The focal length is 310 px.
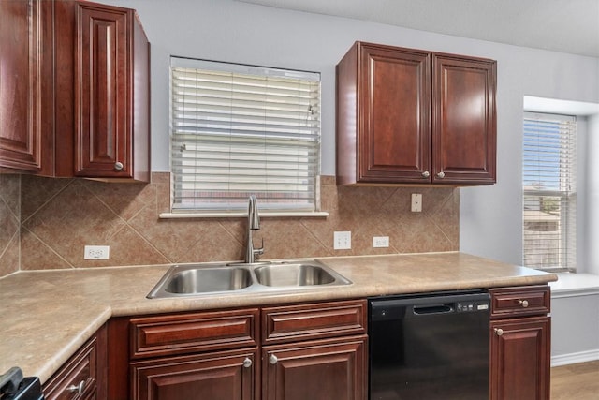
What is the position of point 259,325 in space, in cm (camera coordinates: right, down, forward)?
(-16, 51, 127)

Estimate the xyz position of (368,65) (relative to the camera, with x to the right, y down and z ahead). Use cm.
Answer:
(39, -77, 176)

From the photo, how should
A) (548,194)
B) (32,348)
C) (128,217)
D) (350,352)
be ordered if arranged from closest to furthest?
1. (32,348)
2. (350,352)
3. (128,217)
4. (548,194)

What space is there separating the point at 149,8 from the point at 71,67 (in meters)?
0.70

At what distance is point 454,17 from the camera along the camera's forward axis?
209cm

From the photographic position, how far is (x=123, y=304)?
114cm

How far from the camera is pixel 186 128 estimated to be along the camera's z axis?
1892 millimetres

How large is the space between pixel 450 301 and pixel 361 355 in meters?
0.49

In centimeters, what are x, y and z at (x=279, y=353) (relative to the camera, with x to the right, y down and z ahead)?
(-8, 64, 128)

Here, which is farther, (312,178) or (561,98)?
(561,98)

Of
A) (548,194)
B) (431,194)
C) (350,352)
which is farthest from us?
(548,194)

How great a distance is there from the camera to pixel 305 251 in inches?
79.2

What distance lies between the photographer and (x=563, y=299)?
8.03 ft

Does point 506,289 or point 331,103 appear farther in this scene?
point 331,103

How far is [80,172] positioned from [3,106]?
38 centimetres

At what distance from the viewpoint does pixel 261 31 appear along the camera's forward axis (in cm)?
197

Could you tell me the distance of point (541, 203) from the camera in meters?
2.77

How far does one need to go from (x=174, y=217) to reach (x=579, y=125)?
355cm

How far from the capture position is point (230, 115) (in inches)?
76.9

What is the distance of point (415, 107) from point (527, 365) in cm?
150

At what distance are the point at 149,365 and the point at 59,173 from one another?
3.04 ft

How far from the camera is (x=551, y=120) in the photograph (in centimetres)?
279

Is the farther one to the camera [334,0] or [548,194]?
[548,194]
